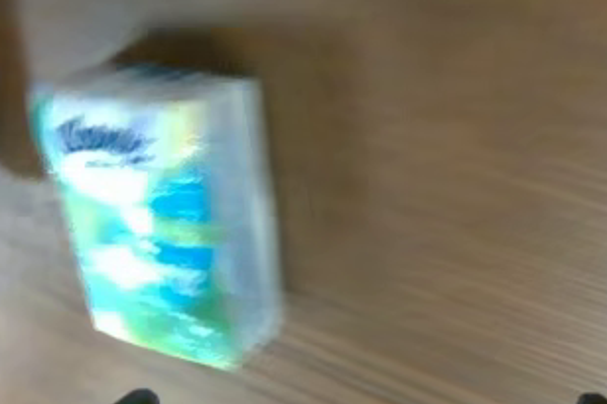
Question: How far should the jaws open to grab the teal packet located at (146,131)?
Answer: 0.053 m

Question: Estimate depth: the teal packet located at (146,131).
Answer: 0.144 m

Question: How long is the teal packet located at (146,131) in actual size?
Answer: 0.078 m

